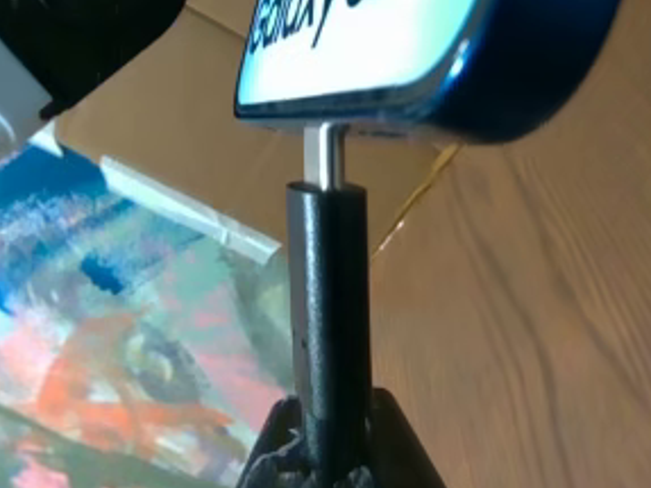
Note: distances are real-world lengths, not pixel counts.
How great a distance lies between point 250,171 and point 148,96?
14.1 centimetres

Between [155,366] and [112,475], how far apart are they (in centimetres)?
23.0

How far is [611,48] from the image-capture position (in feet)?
2.040

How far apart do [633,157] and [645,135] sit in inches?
0.76

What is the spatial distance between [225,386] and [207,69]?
45.6 centimetres

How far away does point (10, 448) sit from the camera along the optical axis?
1090 mm

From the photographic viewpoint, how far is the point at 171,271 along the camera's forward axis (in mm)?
921

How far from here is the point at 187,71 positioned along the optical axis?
0.770 m

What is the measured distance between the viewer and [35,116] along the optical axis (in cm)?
21.8

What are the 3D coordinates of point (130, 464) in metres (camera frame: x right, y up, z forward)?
(-0.286, -0.321, 1.107)

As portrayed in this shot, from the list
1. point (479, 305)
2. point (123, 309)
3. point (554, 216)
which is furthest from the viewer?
point (123, 309)

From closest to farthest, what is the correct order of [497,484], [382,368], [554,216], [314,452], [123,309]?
[314,452] < [497,484] < [554,216] < [382,368] < [123,309]

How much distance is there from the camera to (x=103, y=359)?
0.999 metres

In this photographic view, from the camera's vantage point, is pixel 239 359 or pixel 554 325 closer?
pixel 554 325

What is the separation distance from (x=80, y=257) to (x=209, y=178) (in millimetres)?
204

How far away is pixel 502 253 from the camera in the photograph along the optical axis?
63.3 cm

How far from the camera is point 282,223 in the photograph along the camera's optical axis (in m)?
0.874

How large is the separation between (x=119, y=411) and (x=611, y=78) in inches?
30.89

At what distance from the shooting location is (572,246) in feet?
1.805

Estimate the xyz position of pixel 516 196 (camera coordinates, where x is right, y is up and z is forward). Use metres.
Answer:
(0.169, 0.043, 0.654)

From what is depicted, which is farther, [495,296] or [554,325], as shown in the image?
[495,296]

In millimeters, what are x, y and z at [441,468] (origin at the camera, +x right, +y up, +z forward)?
(88, -170, 578)

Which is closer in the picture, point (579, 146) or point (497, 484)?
point (497, 484)
